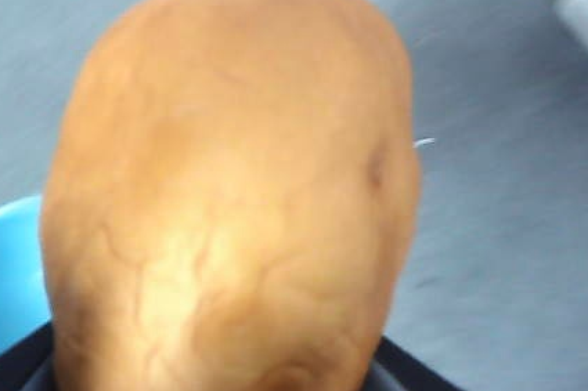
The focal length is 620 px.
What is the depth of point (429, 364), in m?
0.10
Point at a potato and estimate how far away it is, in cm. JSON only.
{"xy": [231, 196], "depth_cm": 8.2}
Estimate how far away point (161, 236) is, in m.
0.08
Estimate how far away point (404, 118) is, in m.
0.10
